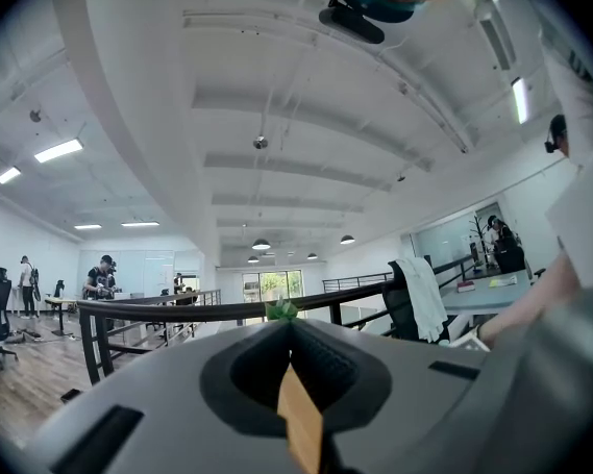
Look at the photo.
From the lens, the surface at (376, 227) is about 533.0 cm away.
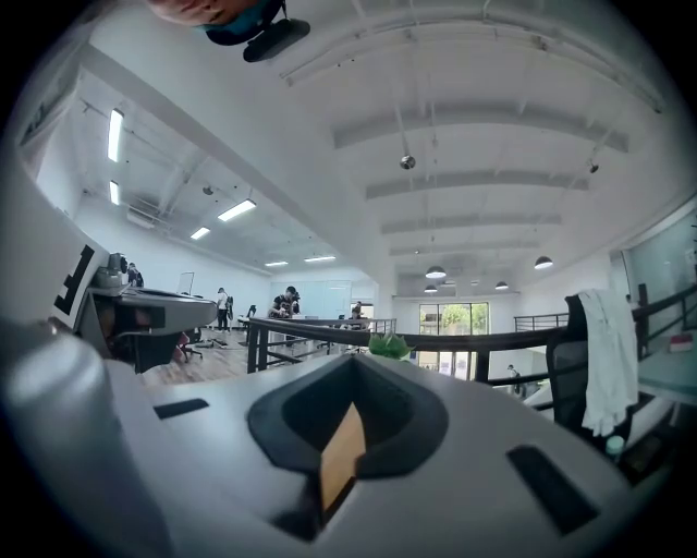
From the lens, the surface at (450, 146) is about 200.5 cm away.
